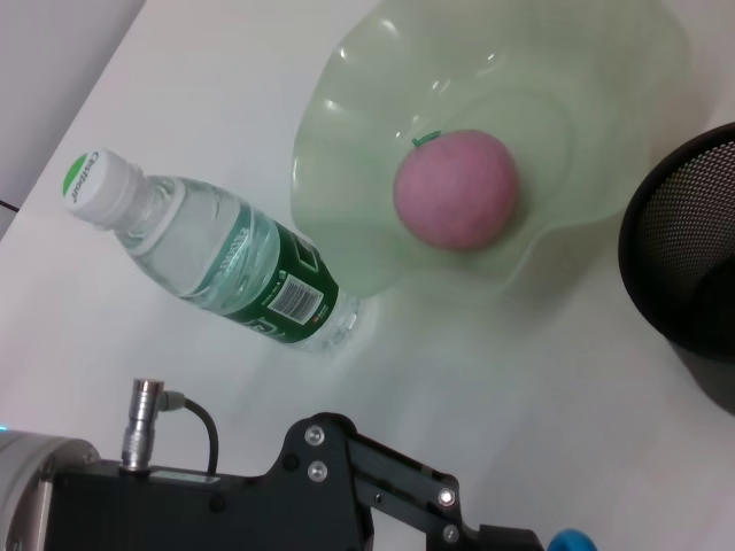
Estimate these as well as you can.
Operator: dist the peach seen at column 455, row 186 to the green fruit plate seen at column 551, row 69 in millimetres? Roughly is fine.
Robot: 109 mm.
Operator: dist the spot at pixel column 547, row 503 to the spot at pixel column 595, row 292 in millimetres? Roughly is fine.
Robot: 103 mm.
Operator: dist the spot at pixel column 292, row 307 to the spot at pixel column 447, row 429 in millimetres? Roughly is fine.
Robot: 104 mm.
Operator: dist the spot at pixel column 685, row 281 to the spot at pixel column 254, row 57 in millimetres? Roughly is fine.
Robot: 403 mm.
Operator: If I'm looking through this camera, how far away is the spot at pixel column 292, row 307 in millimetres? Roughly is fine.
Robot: 371 mm.
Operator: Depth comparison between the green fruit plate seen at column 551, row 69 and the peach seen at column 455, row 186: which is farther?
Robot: The green fruit plate.
